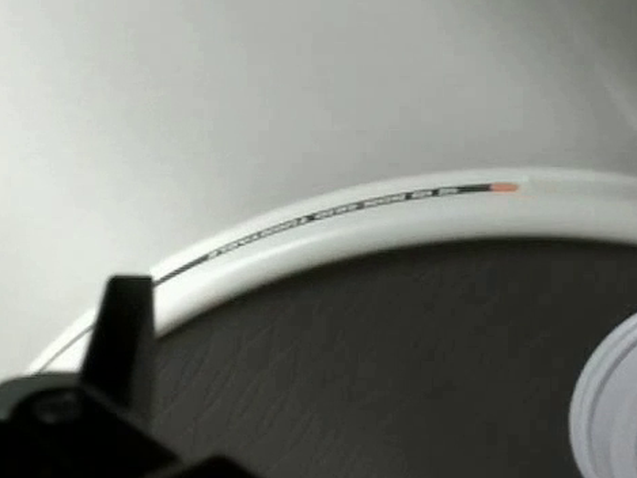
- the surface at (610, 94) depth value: 31 cm
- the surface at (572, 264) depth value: 31 cm
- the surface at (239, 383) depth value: 33 cm
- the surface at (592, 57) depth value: 31 cm
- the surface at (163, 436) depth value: 34 cm
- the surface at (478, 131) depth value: 32 cm
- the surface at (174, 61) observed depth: 32 cm
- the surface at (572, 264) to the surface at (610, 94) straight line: 5 cm
